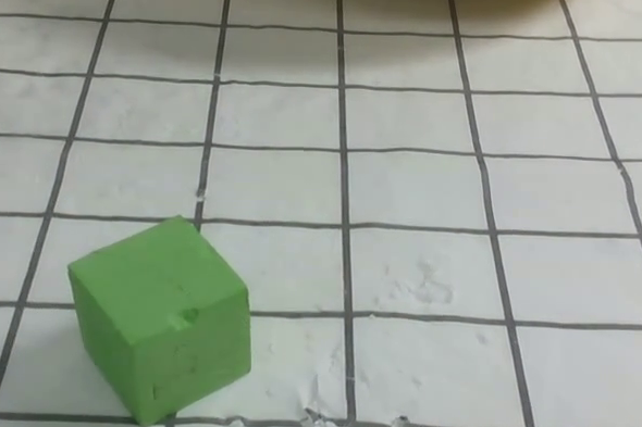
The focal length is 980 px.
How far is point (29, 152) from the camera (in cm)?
34.6
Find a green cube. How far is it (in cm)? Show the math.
Position in the image: (160, 291)
Endpoints: (124, 240), (207, 394)
Size in the image = sqrt((207 - 124)**2 + (394 - 240)**2) = 175 px
Actual size ~ 4.7 cm
Depth = focal length * actual size / size in the image = 980 * 4.7 / 175 = 26.3 cm
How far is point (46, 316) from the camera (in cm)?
28.9
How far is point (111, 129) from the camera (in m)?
0.36
